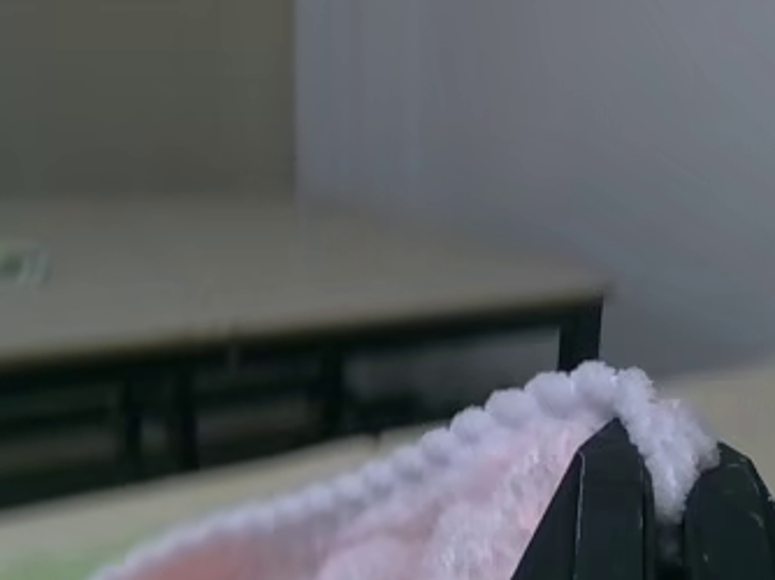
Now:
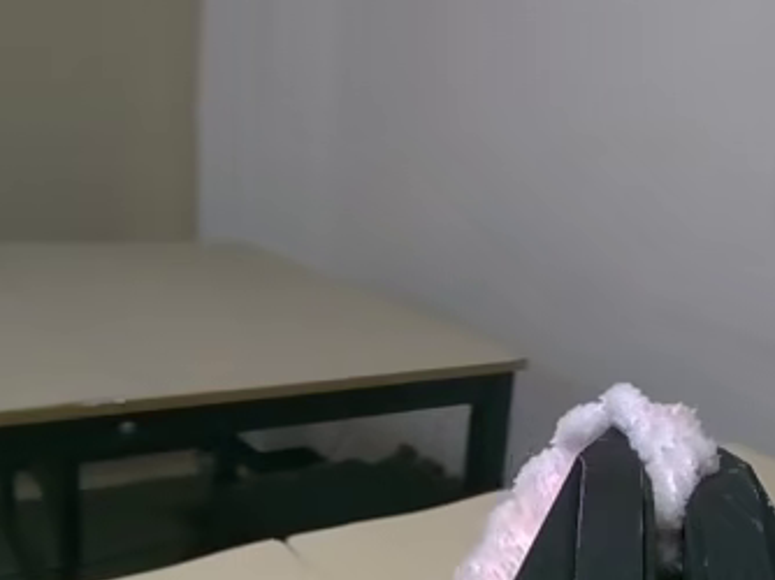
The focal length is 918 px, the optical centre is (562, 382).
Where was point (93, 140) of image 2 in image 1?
[192, 99]
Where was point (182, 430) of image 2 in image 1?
[283, 361]
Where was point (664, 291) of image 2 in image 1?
[751, 217]
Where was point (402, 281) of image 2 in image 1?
[491, 223]
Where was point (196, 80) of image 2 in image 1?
[285, 35]
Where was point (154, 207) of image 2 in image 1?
[251, 162]
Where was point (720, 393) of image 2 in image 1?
out of view
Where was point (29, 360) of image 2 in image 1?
[141, 300]
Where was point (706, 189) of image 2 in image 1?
out of view
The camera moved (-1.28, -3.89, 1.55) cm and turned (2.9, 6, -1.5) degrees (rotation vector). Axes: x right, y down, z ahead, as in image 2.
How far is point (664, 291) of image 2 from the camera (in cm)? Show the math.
In image 1: (751, 217)
Lens distortion: small
Without the rotation = (751, 217) rotated by (-2.9, -6, 1.5) degrees = (655, 270)
Parallax in y = 270 − 291 = -21 px
Pixels from centre = 270 − 382 = -112 px
Depth = (focal length × move down − pixels from centre × move ahead) / parallax = (918 × (-3.89) − (-112) × 1.55) / (-21) = (-3571.02 − (-173.6)) / (-21) = -3397.42 / (-21) = 161.8 cm
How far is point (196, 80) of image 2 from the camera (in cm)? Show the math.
In image 1: (285, 35)
Lens distortion: small
Without the rotation = (285, 35) rotated by (-2.9, -6, 1.5) degrees = (191, 67)
Parallax in y = 67 − 80 = -13 px
Pixels from centre = 67 − 382 = -315 px
Depth = (focal length × move down − pixels from centre × move ahead) / parallax = (918 × (-3.89) − (-315) × 1.55) / (-13) = (-3571.02 − (-488.25)) / (-13) = -3082.77 / (-13) = 237.1 cm
